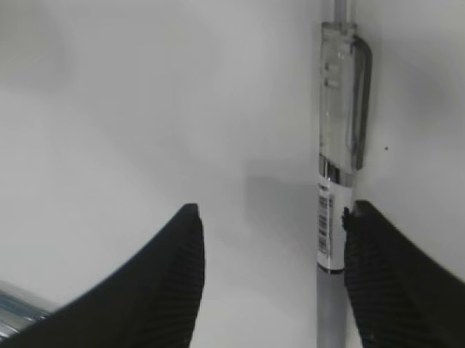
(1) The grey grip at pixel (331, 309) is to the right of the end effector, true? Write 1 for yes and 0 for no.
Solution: 1
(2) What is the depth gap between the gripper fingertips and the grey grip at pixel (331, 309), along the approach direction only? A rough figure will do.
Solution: 1 cm
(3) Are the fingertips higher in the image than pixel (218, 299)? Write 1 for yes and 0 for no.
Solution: 1
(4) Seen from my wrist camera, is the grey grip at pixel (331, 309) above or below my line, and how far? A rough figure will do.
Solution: down by 5 cm
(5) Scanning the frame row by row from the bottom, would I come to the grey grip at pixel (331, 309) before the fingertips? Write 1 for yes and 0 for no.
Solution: 1
